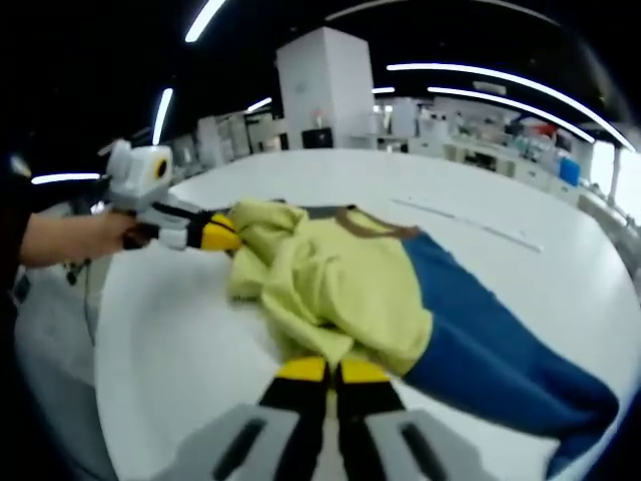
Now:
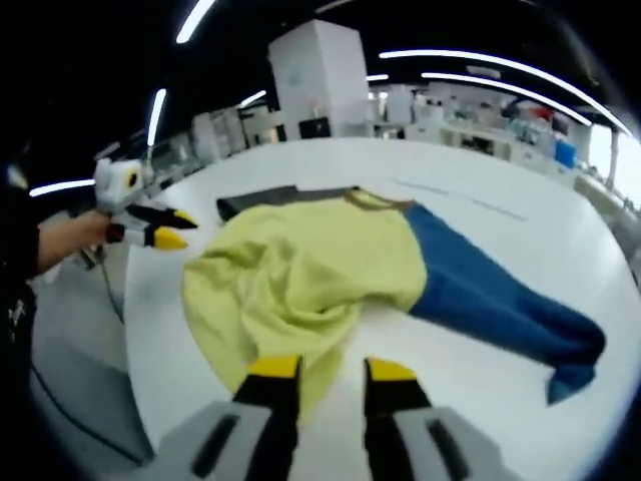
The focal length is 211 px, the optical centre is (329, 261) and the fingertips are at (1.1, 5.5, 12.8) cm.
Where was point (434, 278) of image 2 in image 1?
[436, 330]
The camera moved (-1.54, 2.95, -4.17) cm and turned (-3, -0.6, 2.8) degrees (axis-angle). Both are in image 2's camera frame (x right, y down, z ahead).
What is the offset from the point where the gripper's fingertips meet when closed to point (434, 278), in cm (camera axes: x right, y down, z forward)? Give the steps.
Match in image 1: (436, 330)
Lens distortion: too large to triangulate
Estimated depth ≈ 19.4 cm
Right of the camera ≈ 10.6 cm
Down from the camera ≈ 1.7 cm
From the fingertips = (right, down, depth) − fingertips = (10.6, 1.7, 19.4) − (1.1, 5.5, 12.8) = (9.5, -3.8, 6.6) cm
Would closing now pinch that exact spot? no
